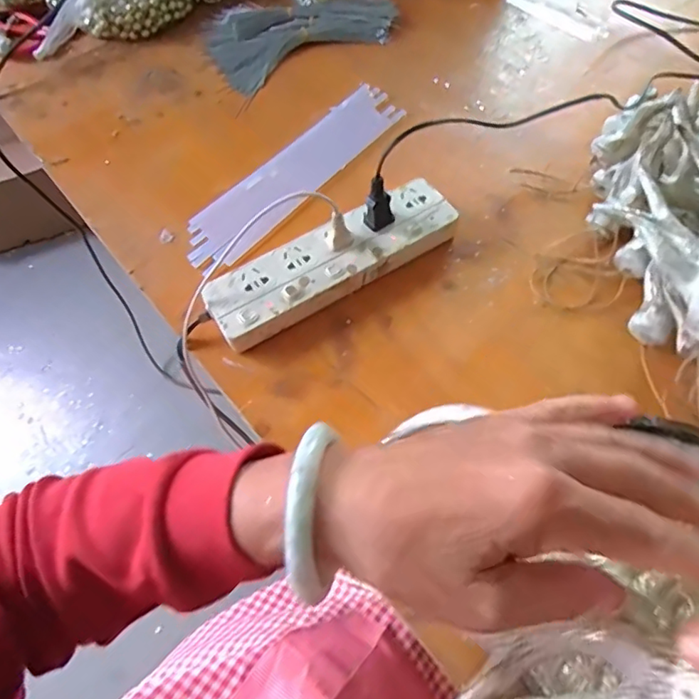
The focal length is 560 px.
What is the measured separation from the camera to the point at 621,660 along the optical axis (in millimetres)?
218

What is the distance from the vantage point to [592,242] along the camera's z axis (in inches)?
21.10

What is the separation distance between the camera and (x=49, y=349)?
1.345 m

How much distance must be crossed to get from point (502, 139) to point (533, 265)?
191 millimetres

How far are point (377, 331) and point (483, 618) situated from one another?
340 millimetres

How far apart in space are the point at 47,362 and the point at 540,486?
4.276ft

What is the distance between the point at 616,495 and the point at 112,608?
22.5cm

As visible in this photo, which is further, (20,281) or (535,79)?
(20,281)

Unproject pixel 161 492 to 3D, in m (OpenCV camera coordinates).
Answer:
(-0.083, 0.063, 0.247)

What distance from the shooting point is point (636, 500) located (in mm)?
211

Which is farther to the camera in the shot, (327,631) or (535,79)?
(535,79)

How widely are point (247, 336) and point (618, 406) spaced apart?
0.317 metres

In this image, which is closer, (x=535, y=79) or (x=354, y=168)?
(x=354, y=168)

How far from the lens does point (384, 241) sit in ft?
1.724

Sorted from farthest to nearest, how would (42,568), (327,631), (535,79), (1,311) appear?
(1,311), (535,79), (327,631), (42,568)

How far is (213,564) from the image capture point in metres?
0.238

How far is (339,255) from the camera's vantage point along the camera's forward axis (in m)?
0.519

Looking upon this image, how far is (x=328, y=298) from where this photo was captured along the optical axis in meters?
0.515

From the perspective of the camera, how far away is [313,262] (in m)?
0.517

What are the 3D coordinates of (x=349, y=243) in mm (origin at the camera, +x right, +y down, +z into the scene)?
(-1, -101, 521)

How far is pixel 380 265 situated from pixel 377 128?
0.225 m

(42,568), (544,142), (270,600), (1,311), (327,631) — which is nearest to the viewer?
(42,568)

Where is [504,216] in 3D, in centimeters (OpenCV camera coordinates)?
(16.1, -14.0, 57.7)
